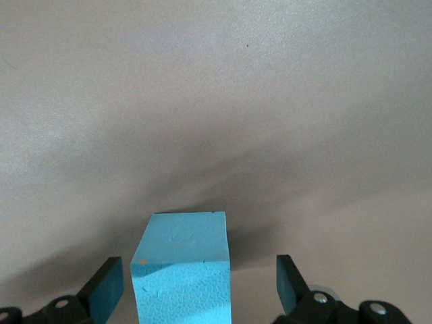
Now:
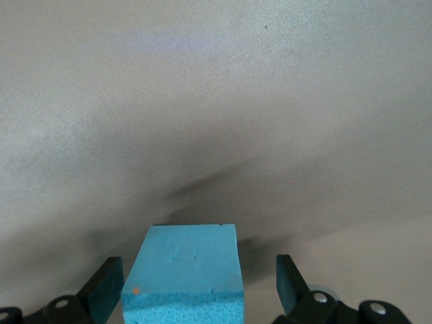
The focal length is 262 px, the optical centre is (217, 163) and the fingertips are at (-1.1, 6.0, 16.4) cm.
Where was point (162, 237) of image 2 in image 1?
[163, 222]
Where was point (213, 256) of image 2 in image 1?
[206, 236]
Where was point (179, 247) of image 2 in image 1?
[177, 229]
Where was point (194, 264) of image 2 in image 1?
[189, 242]
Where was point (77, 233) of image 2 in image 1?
[89, 221]
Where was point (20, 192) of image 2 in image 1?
[40, 186]
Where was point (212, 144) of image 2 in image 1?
[205, 143]
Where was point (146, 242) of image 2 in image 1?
[149, 226]
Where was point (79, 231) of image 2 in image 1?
[92, 219]
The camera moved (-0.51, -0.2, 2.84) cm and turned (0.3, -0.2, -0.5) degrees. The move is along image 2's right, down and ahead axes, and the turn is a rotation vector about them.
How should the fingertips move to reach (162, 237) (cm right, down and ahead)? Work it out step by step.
Same point in image 1: (163, 222)
Lens distortion: small
Corrected for the turn = (163, 222) rotated by (-0.3, 0.2, 0.5) degrees = (163, 223)
Disparity in y = 223 - 237 = -14 px
Pixels from centre = 223 - 163 = 60 px
Depth = (focal length * move down - pixels from centre * move ahead) / disparity = (262 * (-0.2) - 60 * 2.84) / (-14) = (-52.4 - 170.4) / (-14) = -222.8 / (-14) = 15.9 cm
Right of the camera = (x - centre x) * depth / focal length = (162 - 217) * 15.9 / 262 = -3.3 cm
Down from the camera = (y - centre y) * depth / focal length = (237 - 163) * 15.9 / 262 = 4.5 cm
Offset = (right, down, depth) - fingertips = (-3.3, 4.5, 15.9) - (-1.1, 6.0, 16.4) = (-2.2, -1.5, -0.5) cm
Between the fingers? maybe
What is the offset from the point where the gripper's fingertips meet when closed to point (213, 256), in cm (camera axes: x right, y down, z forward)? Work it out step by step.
Same point in image 1: (206, 236)
Lens distortion: small
Corrected for the turn = (206, 236) rotated by (-0.3, 0.2, 0.5) degrees = (206, 237)
Disparity in y = 237 - 256 = -19 px
Pixels from centre = 237 - 163 = 74 px
Depth = (focal length * move down - pixels from centre * move ahead) / disparity = (262 * (-0.2) - 74 * 2.84) / (-19) = (-52.4 - 210.16) / (-19) = -262.56 / (-19) = 13.8 cm
Right of the camera = (x - centre x) * depth / focal length = (213 - 217) * 13.8 / 262 = -0.2 cm
Down from the camera = (y - centre y) * depth / focal length = (256 - 163) * 13.8 / 262 = 4.9 cm
Offset = (right, down, depth) - fingertips = (-0.2, 4.9, 13.8) - (-1.1, 6.0, 16.4) = (0.9, -1.1, -2.6) cm
Between the fingers? maybe
